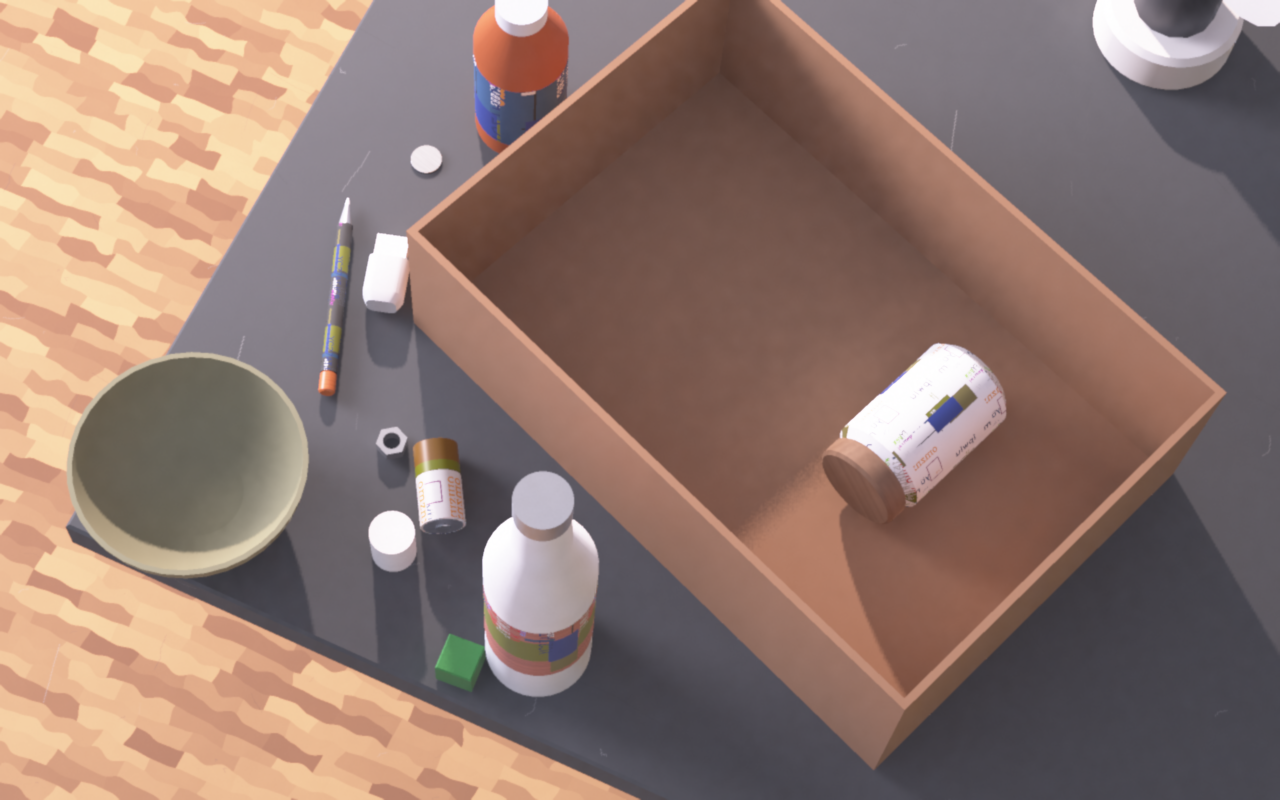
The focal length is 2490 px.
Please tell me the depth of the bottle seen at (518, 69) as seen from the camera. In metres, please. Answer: 1.45 m.
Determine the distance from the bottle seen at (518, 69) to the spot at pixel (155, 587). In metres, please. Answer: 1.04 m.
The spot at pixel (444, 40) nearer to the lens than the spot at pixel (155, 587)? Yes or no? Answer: Yes.
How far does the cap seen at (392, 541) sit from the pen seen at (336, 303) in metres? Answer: 0.16 m.
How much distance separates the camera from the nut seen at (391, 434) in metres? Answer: 1.46 m.
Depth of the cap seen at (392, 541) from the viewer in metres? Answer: 1.41 m.
